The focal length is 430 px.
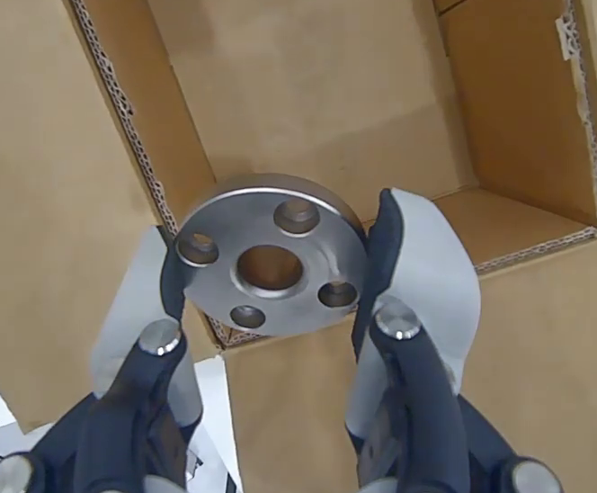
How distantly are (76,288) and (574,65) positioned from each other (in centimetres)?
28.6

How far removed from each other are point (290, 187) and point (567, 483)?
18.7 centimetres

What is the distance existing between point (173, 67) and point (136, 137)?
0.156 m

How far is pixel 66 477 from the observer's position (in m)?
0.076

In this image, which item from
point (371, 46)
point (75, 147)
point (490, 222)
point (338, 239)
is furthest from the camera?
point (371, 46)

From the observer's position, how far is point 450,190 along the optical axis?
38.4 cm

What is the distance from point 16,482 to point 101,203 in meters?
0.169

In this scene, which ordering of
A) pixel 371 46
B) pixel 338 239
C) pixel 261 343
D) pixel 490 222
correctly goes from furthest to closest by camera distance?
pixel 371 46 > pixel 490 222 > pixel 261 343 > pixel 338 239

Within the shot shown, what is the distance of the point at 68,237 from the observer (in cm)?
21.8

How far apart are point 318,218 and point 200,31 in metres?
0.296

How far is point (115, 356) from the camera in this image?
0.295 feet

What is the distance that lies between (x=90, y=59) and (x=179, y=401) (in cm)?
18.4

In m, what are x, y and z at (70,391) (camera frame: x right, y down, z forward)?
(-0.129, 0.082, 0.238)

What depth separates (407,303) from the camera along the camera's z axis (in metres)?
0.092

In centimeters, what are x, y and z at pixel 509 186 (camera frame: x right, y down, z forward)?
(15.9, -4.5, 32.6)

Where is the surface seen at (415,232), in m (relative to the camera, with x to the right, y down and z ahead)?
(0.027, -0.003, 0.101)

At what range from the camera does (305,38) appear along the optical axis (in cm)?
34.3

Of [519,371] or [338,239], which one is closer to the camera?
[338,239]

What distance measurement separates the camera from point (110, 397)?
3.09 inches

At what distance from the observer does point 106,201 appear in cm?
21.8

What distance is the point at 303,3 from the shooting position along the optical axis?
1.100 feet

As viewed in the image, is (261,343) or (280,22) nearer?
(261,343)

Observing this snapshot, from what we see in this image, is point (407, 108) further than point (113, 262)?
Yes
